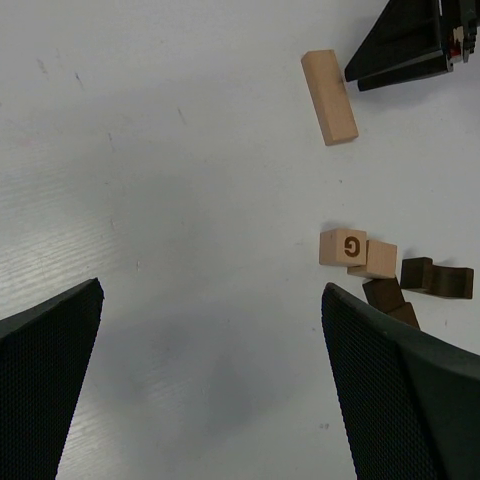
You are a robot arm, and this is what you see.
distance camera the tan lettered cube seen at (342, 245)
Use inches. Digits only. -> 13.0
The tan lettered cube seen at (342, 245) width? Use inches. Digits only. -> 1.5
